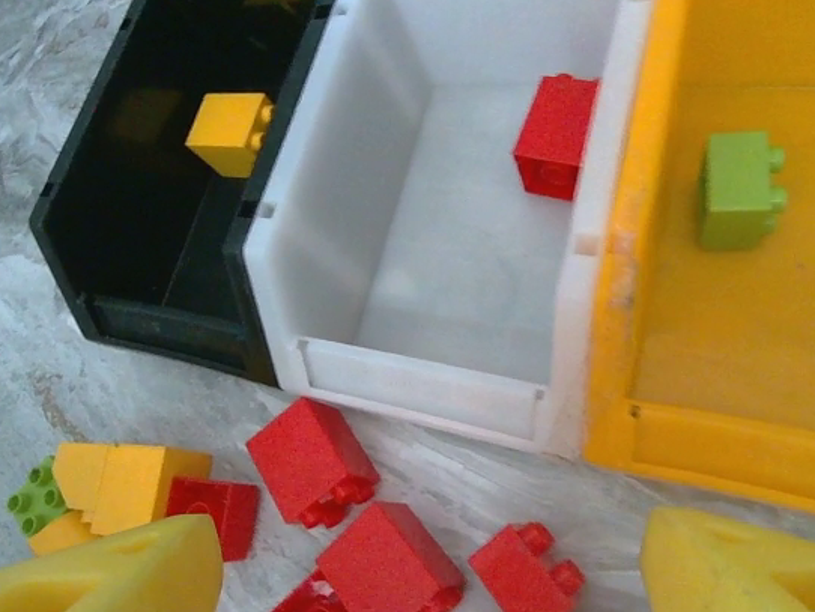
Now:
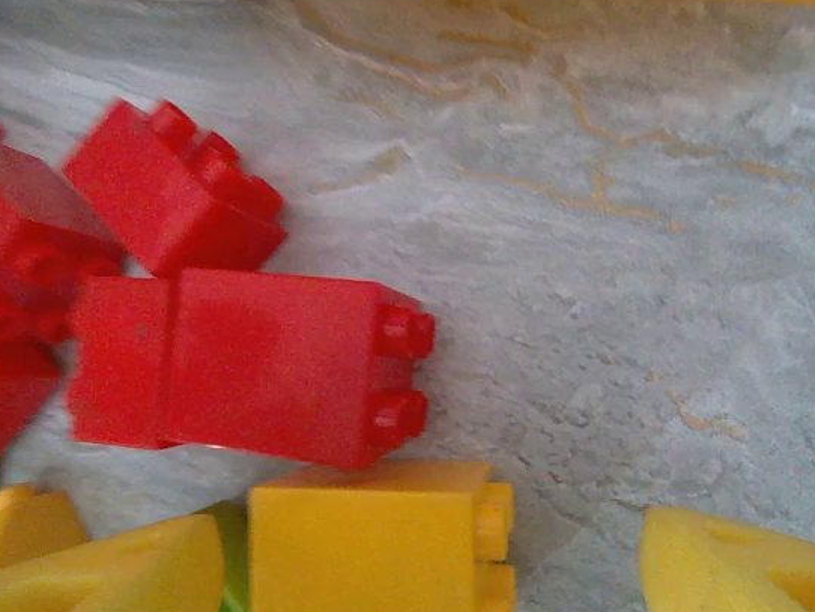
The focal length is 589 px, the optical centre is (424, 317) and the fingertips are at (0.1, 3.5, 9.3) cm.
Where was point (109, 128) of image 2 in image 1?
[499, 541]
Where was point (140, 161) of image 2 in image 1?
[520, 568]
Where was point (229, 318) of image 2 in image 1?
out of view
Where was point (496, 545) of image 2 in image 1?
out of view
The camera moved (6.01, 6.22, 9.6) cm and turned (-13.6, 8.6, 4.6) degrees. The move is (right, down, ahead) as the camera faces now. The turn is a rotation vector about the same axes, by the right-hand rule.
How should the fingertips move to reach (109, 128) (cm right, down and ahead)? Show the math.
In image 1: (499, 541)
Lens distortion: small
Corrected for the turn = (499, 541) rotated by (13.6, -8.6, -4.6) degrees = (419, 388)
Shift in x = 419 − 109 = 310 px
Pixels from centre = 419 − 424 = -5 px
Depth = (focal length × move right − pixels from centre × move ahead) ÷ shift = (589 × 6.01 − (-5) × 9.6) ÷ 310 = (3539.89 − (-48)) ÷ 310 = 3587.89 ÷ 310 = 11.6 cm
Right of the camera = (x − centre x) × depth ÷ focal length = (109 − 424) × 11.6 ÷ 589 = -6.2 cm
Down from the camera = (y − centre y) × depth ÷ focal length = (128 − 317) × 11.6 ÷ 589 = -3.7 cm
Offset = (right, down, depth) − fingertips = (-6.2, -3.7, 11.6) − (0.1, 3.5, 9.3) = (-6.3, -7.2, 2.3) cm
Between the fingers? no
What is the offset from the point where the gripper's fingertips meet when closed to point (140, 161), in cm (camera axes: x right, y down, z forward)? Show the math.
In image 1: (520, 568)
Lens distortion: small
Corrected for the turn = (520, 568) rotated by (13.6, -8.6, -4.6) degrees = (440, 409)
Shift in x = 440 − 140 = 300 px
Pixels from centre = 440 − 424 = 16 px
Depth = (focal length × move right − pixels from centre × move ahead) ÷ shift = (589 × 6.01 − 16 × 9.6) ÷ 300 = (3539.89 − 153.6) ÷ 300 = 3386.29 ÷ 300 = 11.3 cm
Right of the camera = (x − centre x) × depth ÷ focal length = (140 − 424) × 11.3 ÷ 589 = -5.4 cm
Down from the camera = (y − centre y) × depth ÷ focal length = (161 − 317) × 11.3 ÷ 589 = -3.0 cm
Offset = (right, down, depth) − fingertips = (-5.4, -3.0, 11.3) − (0.1, 3.5, 9.3) = (-5.5, -6.5, 2.0) cm
Between the fingers? no
